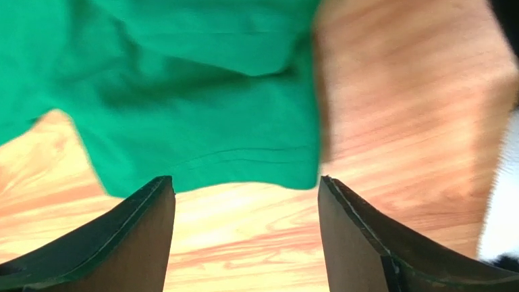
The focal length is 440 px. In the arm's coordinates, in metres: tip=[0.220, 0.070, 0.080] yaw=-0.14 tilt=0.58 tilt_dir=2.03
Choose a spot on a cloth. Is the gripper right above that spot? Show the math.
Cloth: at (108, 7)
Spot straight below the gripper: (295, 118)
Gap right in the image ≈ -0.096 m
Gap up in the image ≈ 0.049 m
Image right, in the arm's axes = (cos(yaw), sin(yaw)) = (cos(-0.14), sin(-0.14)) = (0.990, -0.140)
Image up, in the arm's axes = (-sin(yaw), cos(yaw)) = (0.140, 0.990)
Move = gap right * image right + gap up * image up = -0.096 * (0.990, -0.140) + 0.049 * (0.140, 0.990) = (-0.088, 0.062) m
Target = tip + move = (0.220, 0.070) + (-0.088, 0.062) = (0.132, 0.132) m
Distance to move = sqrt((-0.088)^2 + 0.062^2) = 0.108 m
Lined up (within 0.02 m)? 0.108 >= 0.02, so no
